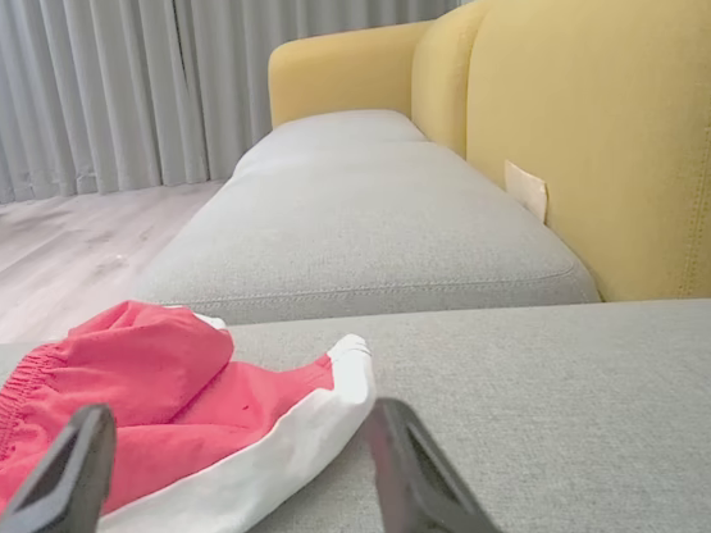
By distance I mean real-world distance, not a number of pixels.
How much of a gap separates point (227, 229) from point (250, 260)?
0.146 m

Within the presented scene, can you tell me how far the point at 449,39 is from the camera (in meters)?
1.878

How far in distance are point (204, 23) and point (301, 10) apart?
55.1 centimetres

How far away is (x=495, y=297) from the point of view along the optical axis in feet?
2.341

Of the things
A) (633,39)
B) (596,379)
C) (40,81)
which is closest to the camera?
(596,379)

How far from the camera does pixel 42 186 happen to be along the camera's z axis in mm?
3935

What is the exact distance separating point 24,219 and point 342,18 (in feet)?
6.806

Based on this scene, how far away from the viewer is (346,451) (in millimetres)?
305

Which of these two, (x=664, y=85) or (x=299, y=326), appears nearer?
(x=299, y=326)

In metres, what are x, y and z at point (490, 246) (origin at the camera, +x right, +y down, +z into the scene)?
(0.148, -0.019, 0.770)

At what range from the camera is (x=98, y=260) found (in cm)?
226.7

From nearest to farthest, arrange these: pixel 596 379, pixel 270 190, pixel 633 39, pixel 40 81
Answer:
pixel 596 379, pixel 633 39, pixel 270 190, pixel 40 81

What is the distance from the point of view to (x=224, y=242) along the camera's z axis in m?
0.831

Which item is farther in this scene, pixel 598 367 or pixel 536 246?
pixel 536 246

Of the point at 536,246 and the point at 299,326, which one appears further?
the point at 536,246

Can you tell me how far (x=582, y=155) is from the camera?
0.875 meters

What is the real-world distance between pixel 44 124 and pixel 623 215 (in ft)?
12.785

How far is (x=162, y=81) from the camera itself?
3796mm

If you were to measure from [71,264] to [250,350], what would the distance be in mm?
2073

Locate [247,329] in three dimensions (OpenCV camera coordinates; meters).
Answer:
(-0.085, 0.049, 0.494)

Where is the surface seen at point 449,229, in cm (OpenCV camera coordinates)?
(11.0, -4.2, 82.2)

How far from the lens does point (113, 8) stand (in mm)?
3674

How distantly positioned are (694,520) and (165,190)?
3.780 m
